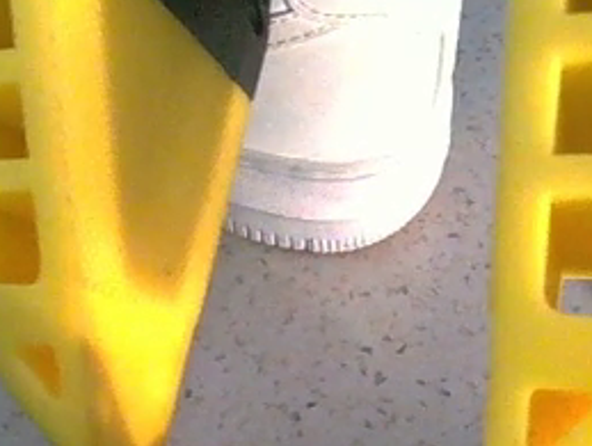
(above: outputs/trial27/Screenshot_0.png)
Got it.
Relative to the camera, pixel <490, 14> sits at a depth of thirty-five centimetres.
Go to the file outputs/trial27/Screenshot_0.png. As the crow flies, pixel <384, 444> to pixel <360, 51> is ten centimetres.
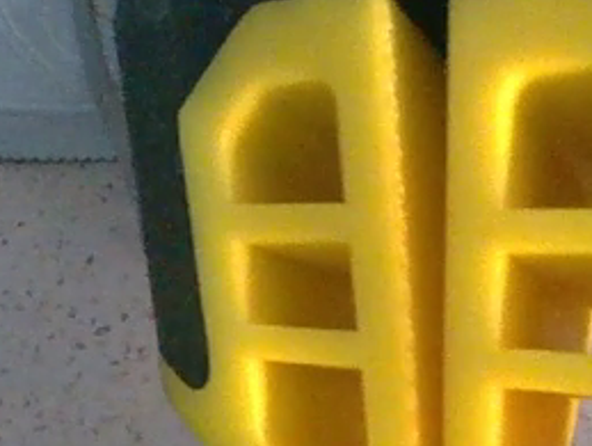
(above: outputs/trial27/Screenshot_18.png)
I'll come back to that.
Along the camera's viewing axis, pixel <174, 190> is eight centimetres out.
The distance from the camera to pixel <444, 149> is eight centimetres.
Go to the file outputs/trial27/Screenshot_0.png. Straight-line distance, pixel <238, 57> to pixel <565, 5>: seven centimetres.
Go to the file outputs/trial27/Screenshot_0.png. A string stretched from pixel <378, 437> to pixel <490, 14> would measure eighteen centimetres.
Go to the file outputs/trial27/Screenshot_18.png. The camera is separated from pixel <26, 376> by twenty-six centimetres.
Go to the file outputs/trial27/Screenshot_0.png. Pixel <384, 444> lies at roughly twenty-four centimetres from the camera.
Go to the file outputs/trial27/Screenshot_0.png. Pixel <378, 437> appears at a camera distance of twenty-four centimetres.
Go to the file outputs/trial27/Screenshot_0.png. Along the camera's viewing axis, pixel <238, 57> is thirteen centimetres out.
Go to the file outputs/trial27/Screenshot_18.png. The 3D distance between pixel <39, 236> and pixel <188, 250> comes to twenty-two centimetres.
